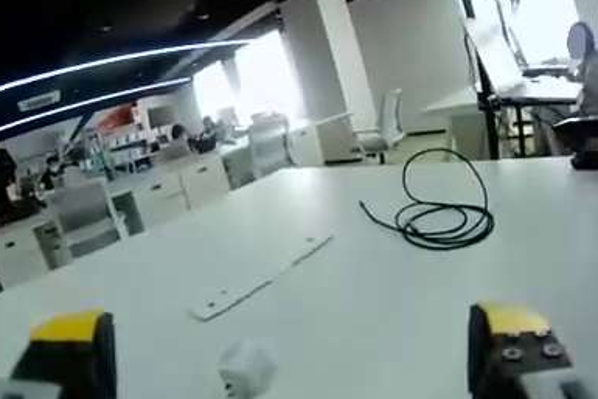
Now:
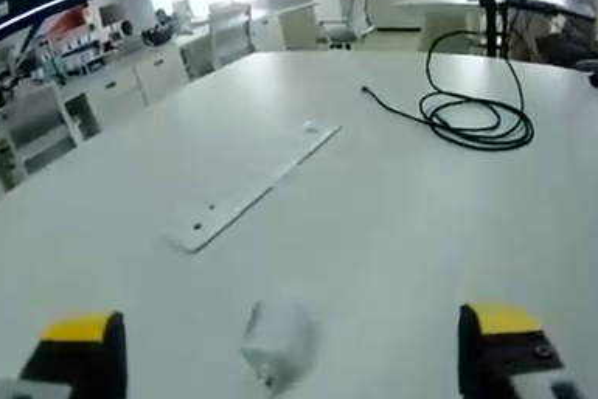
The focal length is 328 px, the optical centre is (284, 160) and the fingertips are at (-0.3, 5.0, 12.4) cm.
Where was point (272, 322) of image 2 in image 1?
[241, 355]
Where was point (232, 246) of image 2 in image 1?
[233, 317]
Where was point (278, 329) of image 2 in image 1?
[244, 360]
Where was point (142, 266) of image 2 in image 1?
[166, 327]
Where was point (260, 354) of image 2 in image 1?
[228, 373]
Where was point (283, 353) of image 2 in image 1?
[244, 374]
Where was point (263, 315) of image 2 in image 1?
[237, 352]
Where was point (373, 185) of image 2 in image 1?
[344, 280]
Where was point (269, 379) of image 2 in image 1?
[232, 392]
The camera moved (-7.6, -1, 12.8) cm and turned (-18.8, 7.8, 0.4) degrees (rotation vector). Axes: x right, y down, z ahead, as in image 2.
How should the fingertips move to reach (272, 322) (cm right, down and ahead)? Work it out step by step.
Same point in image 1: (241, 355)
Lens distortion: too large to triangulate
Depth by eye ≈ 19.4 cm
Right of the camera ≈ -0.8 cm
Down from the camera ≈ 10.4 cm
From the fingertips = (right, down, depth) - fingertips = (-0.8, 10.4, 19.4) - (-0.3, 5.0, 12.4) = (-0.5, 5.4, 7.0) cm
Between the fingers? no
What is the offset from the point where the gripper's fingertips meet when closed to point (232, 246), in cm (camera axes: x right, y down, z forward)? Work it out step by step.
Same point in image 1: (233, 317)
Lens distortion: too large to triangulate
Depth by eye ≈ 31.6 cm
Right of the camera ≈ -5.2 cm
Down from the camera ≈ 8.5 cm
From the fingertips = (right, down, depth) - fingertips = (-5.2, 8.5, 31.6) - (-0.3, 5.0, 12.4) = (-4.9, 3.5, 19.2) cm
Between the fingers? no
